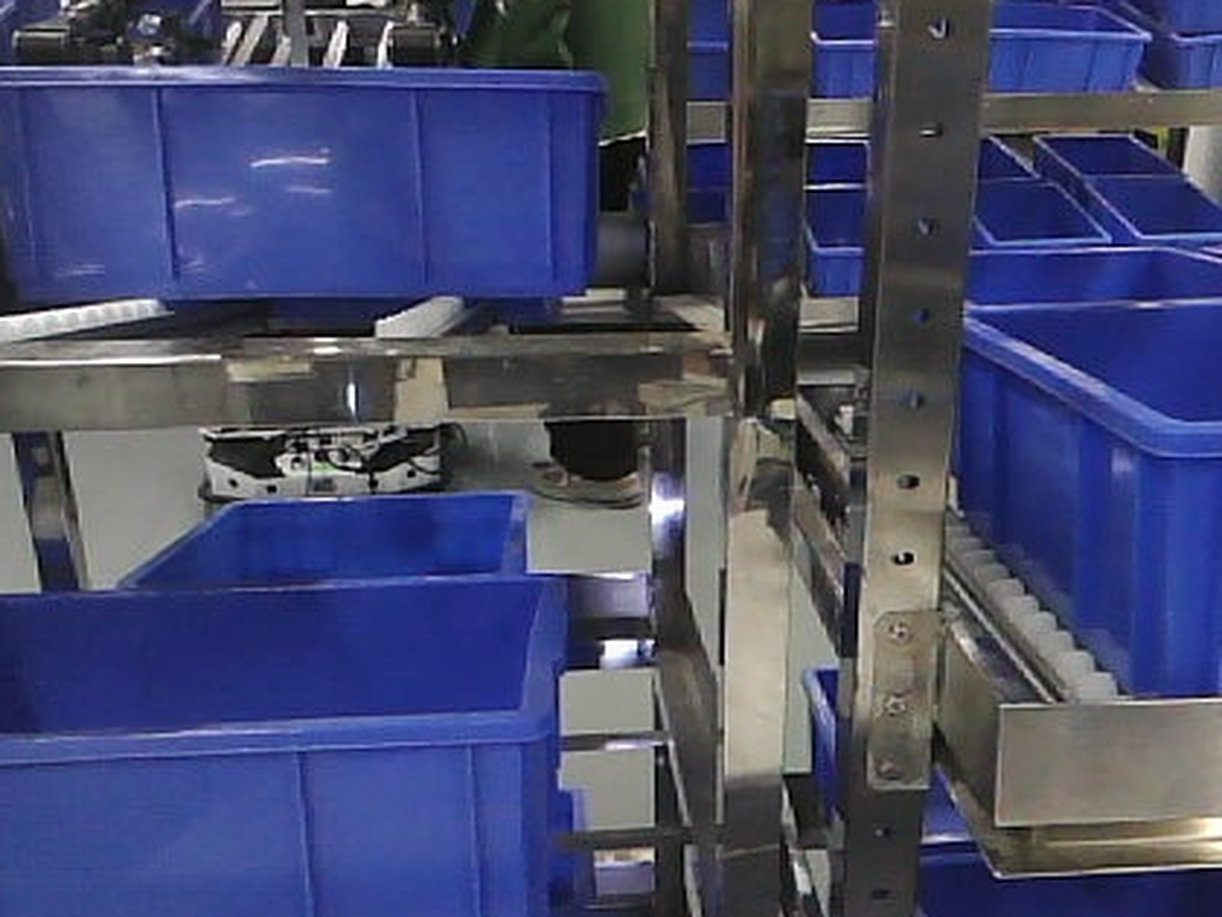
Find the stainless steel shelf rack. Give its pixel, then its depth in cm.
(1051, 775), 76.0 cm
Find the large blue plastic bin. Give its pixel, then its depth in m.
(199, 784), 0.850 m
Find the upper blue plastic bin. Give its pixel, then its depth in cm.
(114, 181), 111.3 cm
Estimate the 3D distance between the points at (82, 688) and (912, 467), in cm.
73.2
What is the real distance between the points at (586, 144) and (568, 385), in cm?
45.6
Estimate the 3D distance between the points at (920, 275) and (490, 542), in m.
0.900
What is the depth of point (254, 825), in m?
0.857
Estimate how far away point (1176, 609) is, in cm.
76.0
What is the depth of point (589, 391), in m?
0.762
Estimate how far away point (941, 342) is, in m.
0.789
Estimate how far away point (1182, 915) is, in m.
1.426
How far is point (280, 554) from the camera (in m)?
1.581
